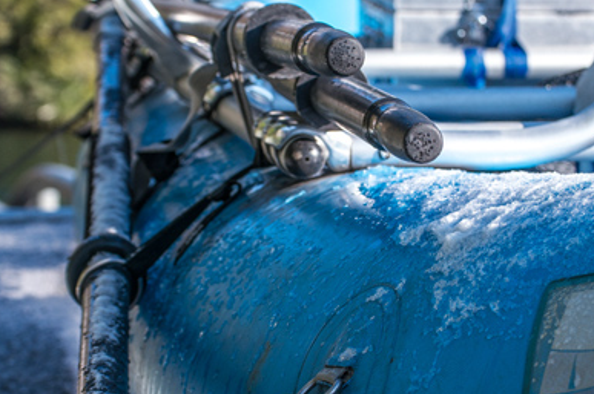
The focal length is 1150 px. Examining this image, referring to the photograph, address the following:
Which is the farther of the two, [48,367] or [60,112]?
[60,112]

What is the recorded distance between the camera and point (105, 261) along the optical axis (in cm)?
165

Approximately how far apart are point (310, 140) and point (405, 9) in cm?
133

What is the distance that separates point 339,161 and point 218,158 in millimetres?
418

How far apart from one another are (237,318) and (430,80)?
132cm

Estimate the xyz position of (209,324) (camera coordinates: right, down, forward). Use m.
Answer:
(-0.11, 0.16, 1.46)

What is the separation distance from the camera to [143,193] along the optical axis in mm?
1961

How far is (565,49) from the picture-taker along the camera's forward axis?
2.45m

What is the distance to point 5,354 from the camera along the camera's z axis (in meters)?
2.93

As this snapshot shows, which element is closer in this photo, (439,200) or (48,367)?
(439,200)

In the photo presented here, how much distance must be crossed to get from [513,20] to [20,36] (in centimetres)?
1129

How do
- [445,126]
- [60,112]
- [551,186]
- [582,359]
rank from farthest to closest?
[60,112]
[445,126]
[551,186]
[582,359]

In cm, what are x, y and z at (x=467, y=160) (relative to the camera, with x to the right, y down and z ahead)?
(22, -5, 148)

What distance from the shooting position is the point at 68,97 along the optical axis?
12.9 m

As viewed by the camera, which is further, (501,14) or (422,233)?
(501,14)

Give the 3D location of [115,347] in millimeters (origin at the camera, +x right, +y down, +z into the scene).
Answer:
(-218, 182, 1411)

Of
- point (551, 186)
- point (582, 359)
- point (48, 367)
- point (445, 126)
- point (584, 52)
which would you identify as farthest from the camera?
point (48, 367)

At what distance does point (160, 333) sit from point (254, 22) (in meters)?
0.44

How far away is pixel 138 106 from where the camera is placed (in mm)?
2729

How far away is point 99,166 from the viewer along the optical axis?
2.02 meters

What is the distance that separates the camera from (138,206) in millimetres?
1976

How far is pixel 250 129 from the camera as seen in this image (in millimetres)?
1632

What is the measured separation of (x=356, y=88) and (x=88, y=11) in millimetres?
1794
